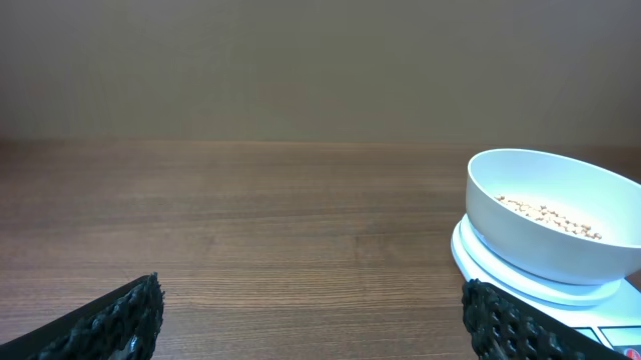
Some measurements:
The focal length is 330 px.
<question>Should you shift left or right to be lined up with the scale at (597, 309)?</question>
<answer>right</answer>
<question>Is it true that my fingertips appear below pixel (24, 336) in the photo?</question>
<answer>No</answer>
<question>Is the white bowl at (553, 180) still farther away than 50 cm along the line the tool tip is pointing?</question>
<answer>No</answer>
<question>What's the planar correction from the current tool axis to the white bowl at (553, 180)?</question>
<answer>Right by 26.4 cm / down by 8.9 cm</answer>
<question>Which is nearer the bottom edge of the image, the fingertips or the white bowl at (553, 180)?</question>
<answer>The fingertips</answer>
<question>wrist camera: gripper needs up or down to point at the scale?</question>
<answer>down</answer>
